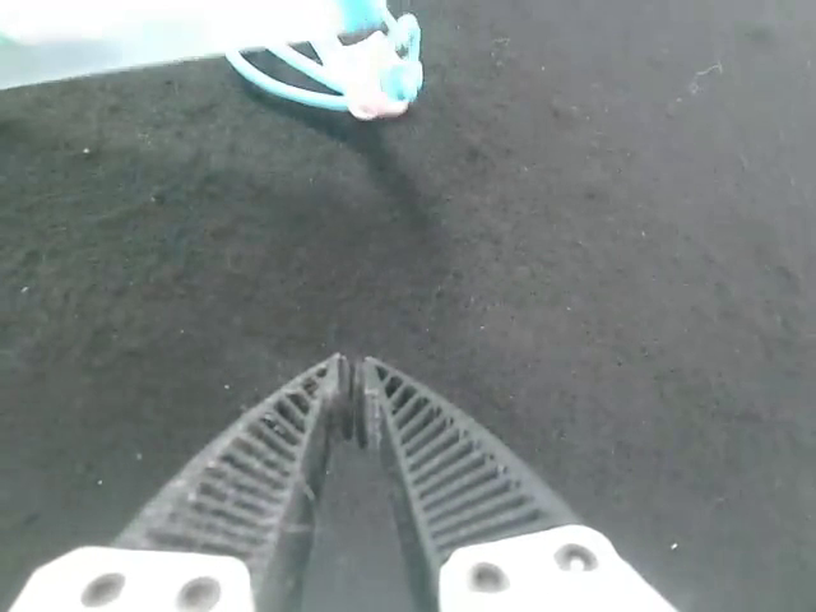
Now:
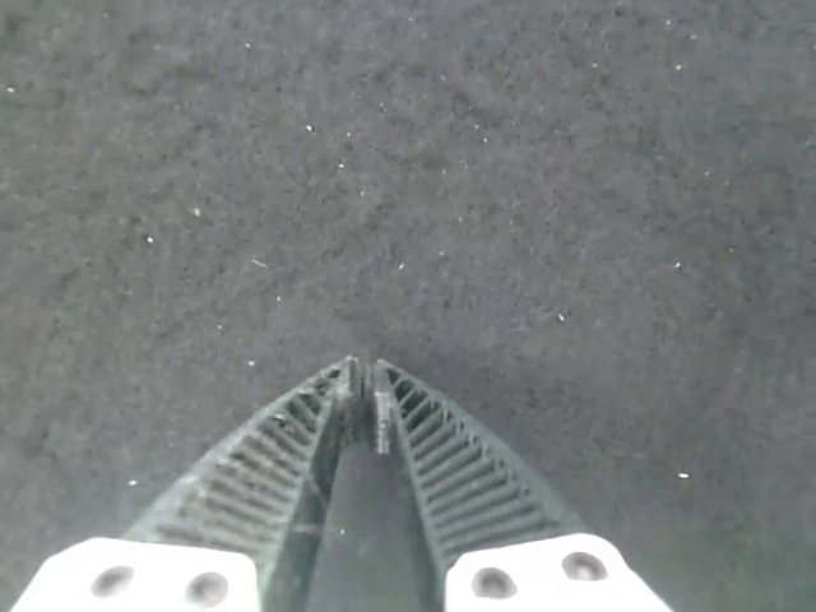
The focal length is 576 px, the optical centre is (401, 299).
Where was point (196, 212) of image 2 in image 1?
[139, 456]
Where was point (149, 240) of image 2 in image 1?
[99, 481]
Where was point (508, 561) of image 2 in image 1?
on the gripper
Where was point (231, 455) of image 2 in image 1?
on the gripper
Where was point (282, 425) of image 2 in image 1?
on the gripper
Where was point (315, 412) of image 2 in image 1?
on the gripper
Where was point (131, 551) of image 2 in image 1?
on the gripper
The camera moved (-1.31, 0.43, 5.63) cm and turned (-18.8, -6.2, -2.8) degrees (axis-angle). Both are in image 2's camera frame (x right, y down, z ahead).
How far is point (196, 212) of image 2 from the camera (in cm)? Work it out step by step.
Match in image 1: (139, 456)
Lens distortion: small
With the camera's turn undone = (139, 456) rotated by (18.8, 6.2, 2.8) degrees = (215, 250)
Parallax in y = 250 − 212 = 38 px
Pixels from centre = 250 − 299 = -49 px
Depth = (focal length × move down − pixels from centre × move ahead) / parallax = (576 × 0.43 − (-49) × 5.63) / 38 = (247.68 − (-275.87)) / 38 = 523.55 / 38 = 13.8 cm
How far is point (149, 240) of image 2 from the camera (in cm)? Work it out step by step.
Match in image 1: (99, 481)
Lens distortion: small
With the camera's turn undone = (99, 481) rotated by (18.8, 6.2, 2.8) degrees = (182, 270)
Parallax in x = 182 − 149 = 33 px
Pixels from centre = 182 − 401 = -219 px
Depth = (focal length × move right − pixels from centre × move ahead) / parallax = (576 × (-1.31) − (-219) × 5.63) / 33 = (-754.56 − (-1232.97)) / 33 = 478.41 / 33 = 14.5 cm
